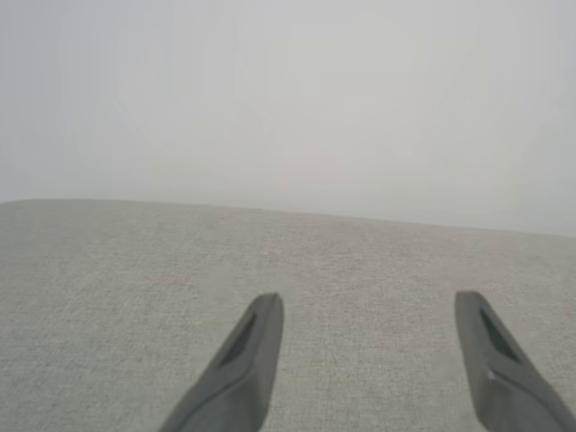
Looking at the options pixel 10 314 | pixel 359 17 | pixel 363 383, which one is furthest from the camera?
pixel 359 17

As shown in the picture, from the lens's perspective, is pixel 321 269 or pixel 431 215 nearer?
pixel 321 269

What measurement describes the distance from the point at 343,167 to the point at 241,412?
1.971ft

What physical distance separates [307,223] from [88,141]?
1.257 feet

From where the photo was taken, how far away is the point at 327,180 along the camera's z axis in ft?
2.196

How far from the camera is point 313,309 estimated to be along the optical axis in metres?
0.313

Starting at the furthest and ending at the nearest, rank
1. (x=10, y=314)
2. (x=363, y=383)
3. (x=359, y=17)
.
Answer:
(x=359, y=17) > (x=10, y=314) > (x=363, y=383)

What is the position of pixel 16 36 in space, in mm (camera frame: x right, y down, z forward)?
(-330, -220, 629)

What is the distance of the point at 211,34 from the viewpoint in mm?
605

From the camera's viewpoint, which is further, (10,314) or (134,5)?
(134,5)

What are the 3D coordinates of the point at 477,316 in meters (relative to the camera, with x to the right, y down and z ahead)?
(0.041, 0.022, 0.087)

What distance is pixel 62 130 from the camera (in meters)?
0.675

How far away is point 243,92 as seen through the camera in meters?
0.630

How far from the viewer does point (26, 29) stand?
62.5 centimetres

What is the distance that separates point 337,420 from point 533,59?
57.4 centimetres

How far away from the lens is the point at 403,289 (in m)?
0.336

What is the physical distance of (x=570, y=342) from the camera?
0.905 ft

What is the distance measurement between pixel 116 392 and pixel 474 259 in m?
0.307

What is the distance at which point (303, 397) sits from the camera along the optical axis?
0.242m

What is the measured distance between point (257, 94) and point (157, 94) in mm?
133

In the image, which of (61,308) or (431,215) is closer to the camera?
(61,308)

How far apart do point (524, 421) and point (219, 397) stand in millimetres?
51

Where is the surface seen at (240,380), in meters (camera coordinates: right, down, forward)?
(-0.008, 0.029, 0.078)
